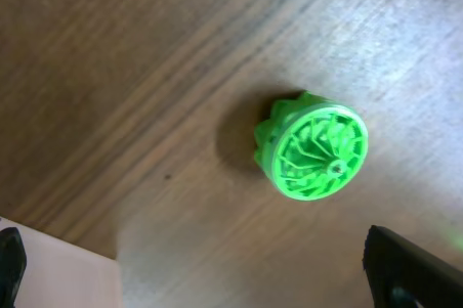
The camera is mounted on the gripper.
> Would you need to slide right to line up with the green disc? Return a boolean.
True
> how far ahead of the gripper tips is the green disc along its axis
6.5 cm
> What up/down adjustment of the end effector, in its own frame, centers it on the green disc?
0.3 cm up
